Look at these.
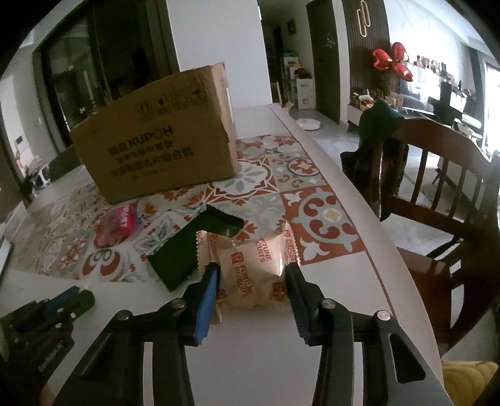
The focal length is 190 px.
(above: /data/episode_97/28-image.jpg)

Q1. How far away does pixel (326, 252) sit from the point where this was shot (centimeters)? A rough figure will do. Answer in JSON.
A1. {"estimate_cm": 15}

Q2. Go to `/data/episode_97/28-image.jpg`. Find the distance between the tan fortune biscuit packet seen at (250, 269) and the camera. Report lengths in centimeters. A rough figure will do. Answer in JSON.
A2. {"estimate_cm": 11}

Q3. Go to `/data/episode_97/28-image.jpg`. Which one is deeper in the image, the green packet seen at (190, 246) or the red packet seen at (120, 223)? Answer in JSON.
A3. {"estimate": "red packet"}

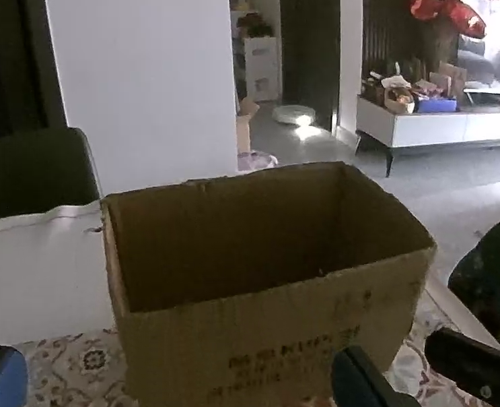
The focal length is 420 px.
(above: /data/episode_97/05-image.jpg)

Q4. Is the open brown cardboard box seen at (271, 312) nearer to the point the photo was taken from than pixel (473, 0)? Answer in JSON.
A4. {"estimate": true}

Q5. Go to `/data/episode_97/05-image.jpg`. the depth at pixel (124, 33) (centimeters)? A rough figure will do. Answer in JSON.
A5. {"estimate_cm": 120}

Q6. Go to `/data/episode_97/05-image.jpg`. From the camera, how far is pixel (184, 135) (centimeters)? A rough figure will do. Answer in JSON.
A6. {"estimate_cm": 145}

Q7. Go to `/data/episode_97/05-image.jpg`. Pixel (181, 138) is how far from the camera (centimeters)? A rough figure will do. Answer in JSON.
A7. {"estimate_cm": 145}

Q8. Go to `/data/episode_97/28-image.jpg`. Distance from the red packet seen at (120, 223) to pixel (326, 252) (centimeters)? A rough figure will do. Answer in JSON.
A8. {"estimate_cm": 22}

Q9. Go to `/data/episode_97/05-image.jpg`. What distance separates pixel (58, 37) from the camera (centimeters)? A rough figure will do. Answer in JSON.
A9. {"estimate_cm": 113}

